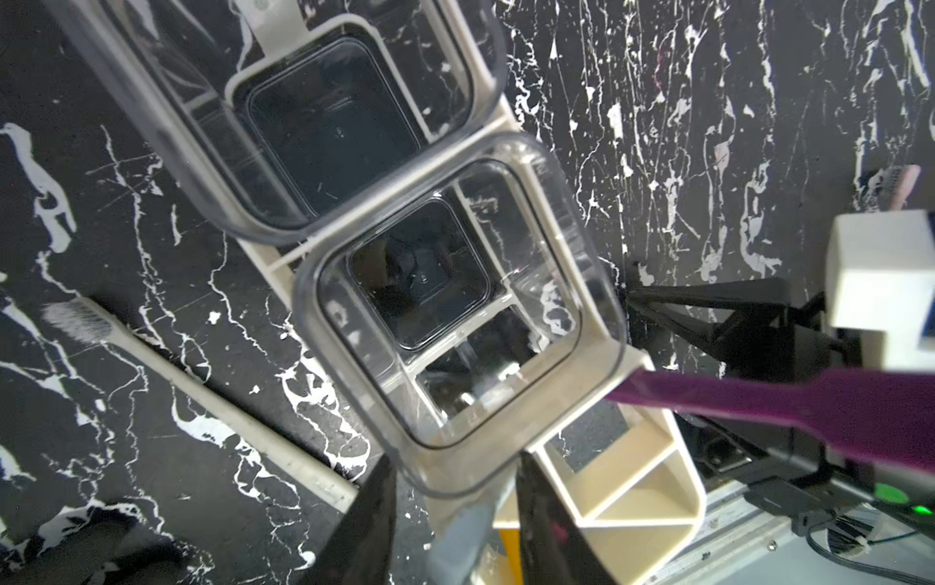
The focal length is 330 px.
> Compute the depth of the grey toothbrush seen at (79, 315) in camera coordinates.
14.4 cm
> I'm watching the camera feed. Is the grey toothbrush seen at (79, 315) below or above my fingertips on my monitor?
Above
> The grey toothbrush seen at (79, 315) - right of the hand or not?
No
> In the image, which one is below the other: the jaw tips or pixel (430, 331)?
The jaw tips
